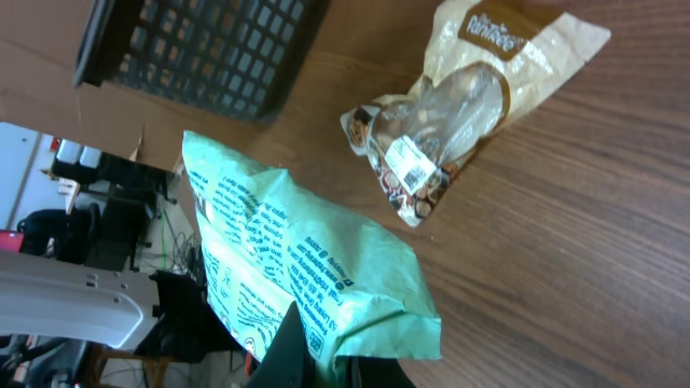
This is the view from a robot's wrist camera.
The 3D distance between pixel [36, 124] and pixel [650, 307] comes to 972 millimeters.
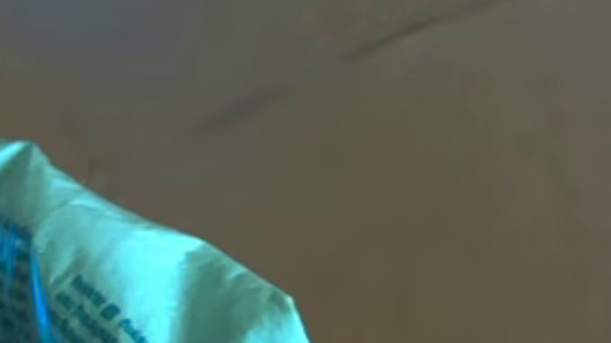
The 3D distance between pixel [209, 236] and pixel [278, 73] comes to 79 millimeters.
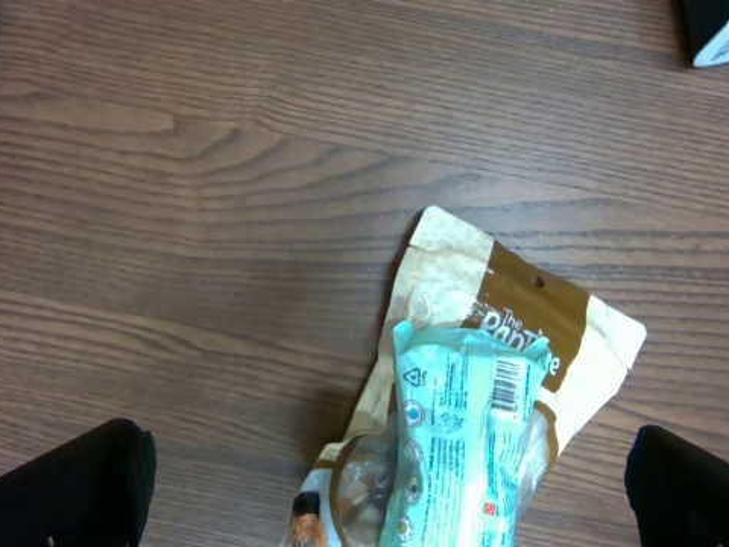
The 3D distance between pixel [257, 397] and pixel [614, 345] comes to 215 millimeters.
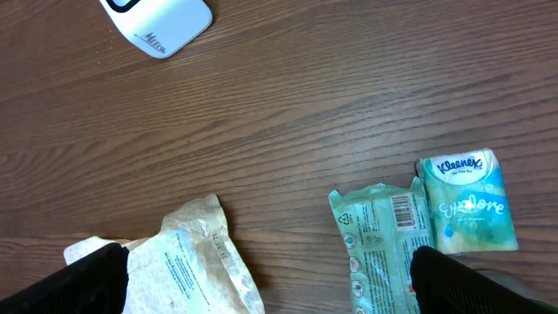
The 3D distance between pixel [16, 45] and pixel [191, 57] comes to 333 millimeters.
